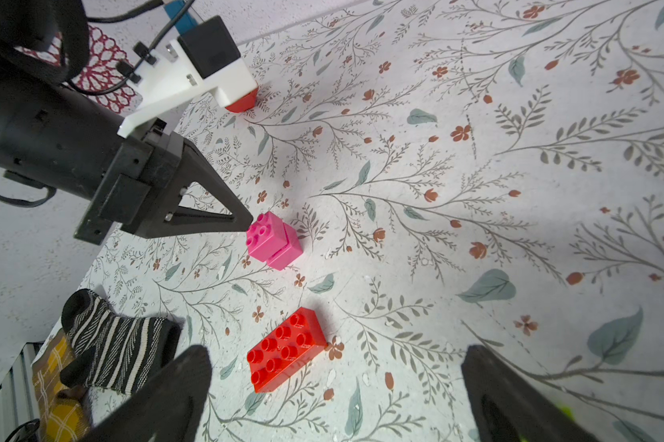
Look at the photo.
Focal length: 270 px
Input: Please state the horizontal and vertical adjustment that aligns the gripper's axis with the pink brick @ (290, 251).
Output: It's 0.047 m to the left and 0.063 m down in the gripper's frame.
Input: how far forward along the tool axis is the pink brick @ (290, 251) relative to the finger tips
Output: Around 0.153 m to go.
